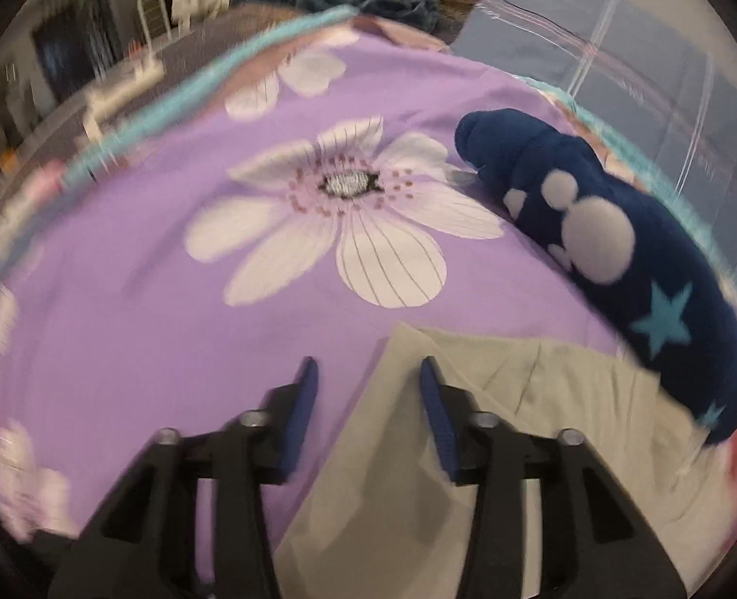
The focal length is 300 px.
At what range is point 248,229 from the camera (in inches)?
8.21

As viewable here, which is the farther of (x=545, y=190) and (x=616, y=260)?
(x=545, y=190)

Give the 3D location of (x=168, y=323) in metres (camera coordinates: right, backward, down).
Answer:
(-0.134, -0.167, 0.017)

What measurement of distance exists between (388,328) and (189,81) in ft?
1.52

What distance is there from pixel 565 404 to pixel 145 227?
0.34m

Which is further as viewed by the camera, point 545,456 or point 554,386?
point 554,386

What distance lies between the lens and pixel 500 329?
0.16 meters

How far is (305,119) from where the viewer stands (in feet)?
0.89

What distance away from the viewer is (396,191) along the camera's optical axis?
0.750 feet

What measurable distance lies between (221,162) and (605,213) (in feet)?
1.07

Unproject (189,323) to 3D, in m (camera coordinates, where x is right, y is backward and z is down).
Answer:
(-0.114, -0.166, 0.016)

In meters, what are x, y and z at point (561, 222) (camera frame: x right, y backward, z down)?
(0.145, -0.184, -0.056)

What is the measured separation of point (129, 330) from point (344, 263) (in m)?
0.17

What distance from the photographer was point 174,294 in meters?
0.18

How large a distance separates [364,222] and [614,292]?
0.626 ft

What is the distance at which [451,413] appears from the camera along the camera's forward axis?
9.1cm

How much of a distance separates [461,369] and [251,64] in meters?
0.44

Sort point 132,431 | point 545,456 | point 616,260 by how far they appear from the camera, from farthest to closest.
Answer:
point 616,260, point 132,431, point 545,456

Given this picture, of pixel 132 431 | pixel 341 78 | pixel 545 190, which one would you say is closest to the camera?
pixel 132 431

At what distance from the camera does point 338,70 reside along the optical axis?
305mm

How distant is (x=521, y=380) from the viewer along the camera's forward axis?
0.14 metres

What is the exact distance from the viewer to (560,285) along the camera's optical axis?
0.609 feet
